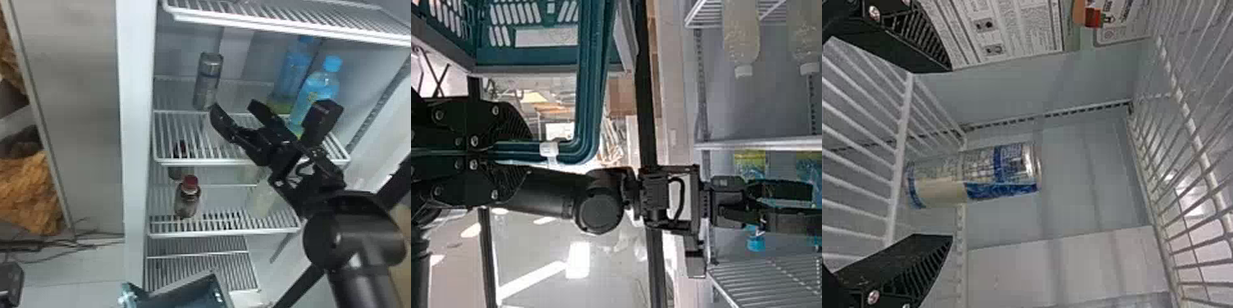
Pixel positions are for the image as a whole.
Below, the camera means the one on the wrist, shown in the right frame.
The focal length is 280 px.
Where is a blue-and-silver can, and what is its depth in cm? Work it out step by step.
Pixel: (975, 173)
Edges: (906, 186), (1039, 164)
Size in the image = sqrt((1039 - 906)^2 + (186 - 164)^2) = 135 px
Actual size ≈ 13.0 cm
Depth = focal length * actual size / size in the image = 280 * 13.0 / 135 = 27.0 cm
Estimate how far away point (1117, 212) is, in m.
0.41
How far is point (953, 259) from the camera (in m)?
0.38
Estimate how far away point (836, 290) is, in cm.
8.2
